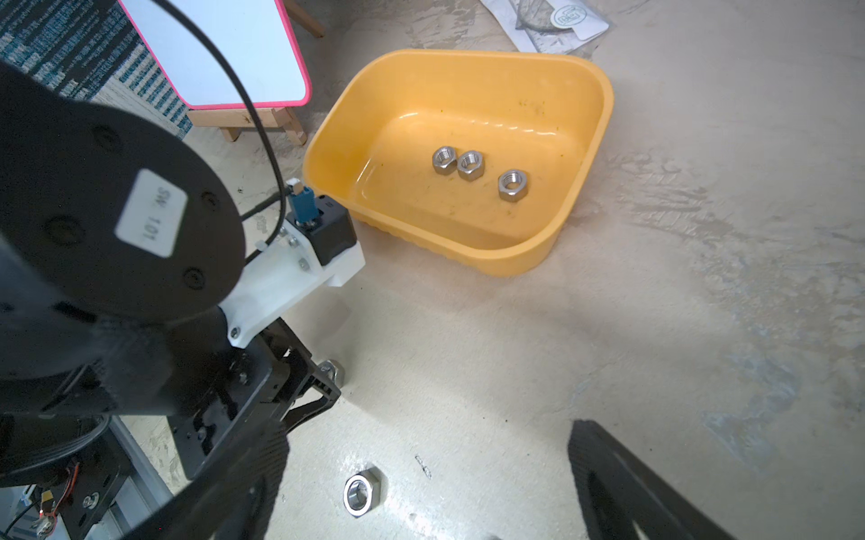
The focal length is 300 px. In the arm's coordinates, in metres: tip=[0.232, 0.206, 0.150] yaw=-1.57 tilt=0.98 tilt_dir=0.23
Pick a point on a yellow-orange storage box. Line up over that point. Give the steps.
Yellow-orange storage box: at (467, 56)
Spot straight below the gripper: (494, 439)
Error right in the picture ≈ 0.015 m (measured parallel to the ground, though from here the point appears left of the landing spot)
Error up in the picture ≈ 0.277 m
Picture right, in the arm's axes = (cos(yaw), sin(yaw)) = (cos(-1.57), sin(-1.57)) = (0.001, -1.000)
Picture up, in the arm's axes = (-sin(yaw), cos(yaw)) = (1.000, 0.001)
Move = error right · picture right + error up · picture up = 0.015 · (0.001, -1.000) + 0.277 · (1.000, 0.001) = (0.277, -0.015) m
Target = tip + move = (0.232, 0.206) + (0.277, -0.015) = (0.509, 0.191) m
Length of the move = √(0.277² + (-0.015)²) = 0.277 m
Lined up before moving (within 0.02 m)? 0.277 ≥ 0.02, so no
